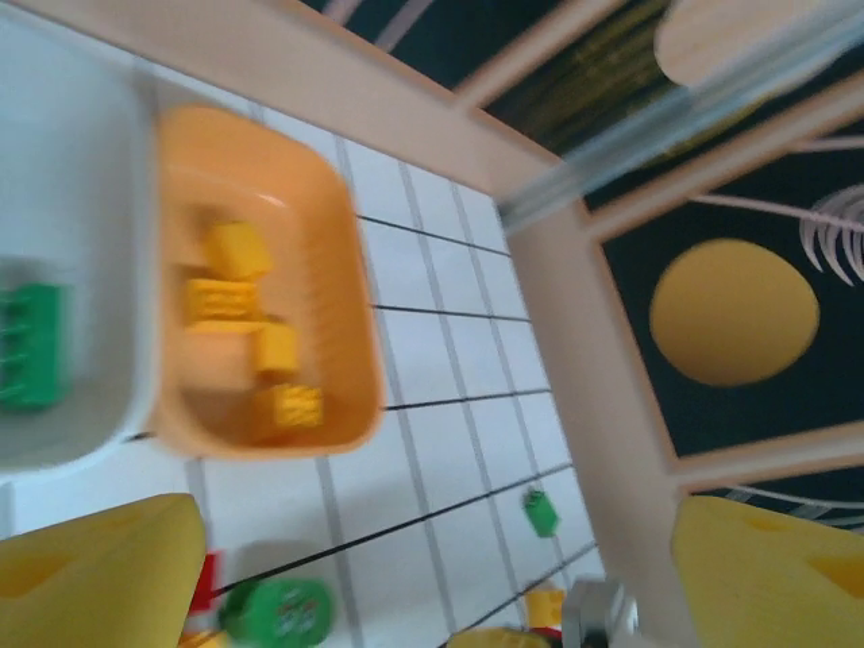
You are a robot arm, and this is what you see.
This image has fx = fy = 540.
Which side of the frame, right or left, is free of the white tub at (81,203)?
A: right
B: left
A: right
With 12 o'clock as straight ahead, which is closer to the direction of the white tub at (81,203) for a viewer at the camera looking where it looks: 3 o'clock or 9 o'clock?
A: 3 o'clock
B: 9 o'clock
B: 9 o'clock
